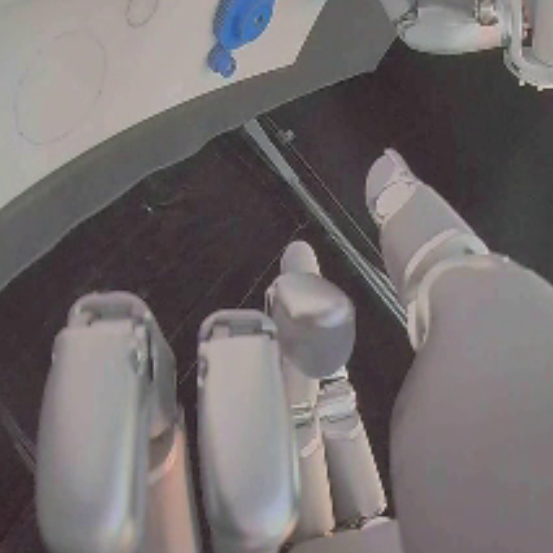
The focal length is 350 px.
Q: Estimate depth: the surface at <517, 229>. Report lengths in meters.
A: 0.996 m or so.
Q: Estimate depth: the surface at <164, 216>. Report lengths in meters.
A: 0.805 m or so.
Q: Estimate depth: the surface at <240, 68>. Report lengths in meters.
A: 0.357 m or so.
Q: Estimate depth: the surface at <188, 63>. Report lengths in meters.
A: 0.284 m or so.
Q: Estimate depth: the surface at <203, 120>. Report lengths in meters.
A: 0.372 m or so.
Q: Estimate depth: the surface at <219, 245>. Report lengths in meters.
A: 0.879 m or so.
